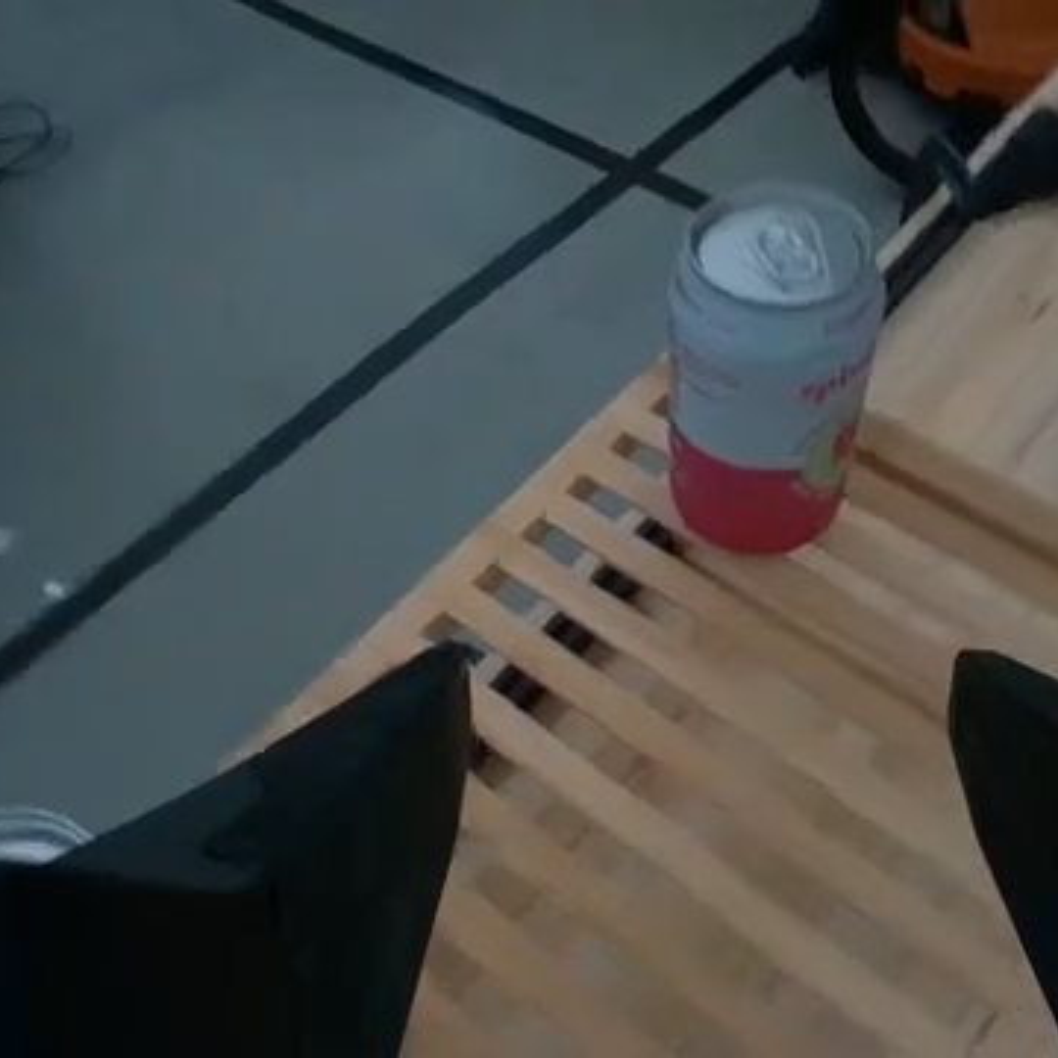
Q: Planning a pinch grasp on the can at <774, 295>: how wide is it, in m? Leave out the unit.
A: 0.060
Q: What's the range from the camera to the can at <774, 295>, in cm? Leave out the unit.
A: 27.2
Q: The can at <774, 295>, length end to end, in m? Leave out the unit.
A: 0.129
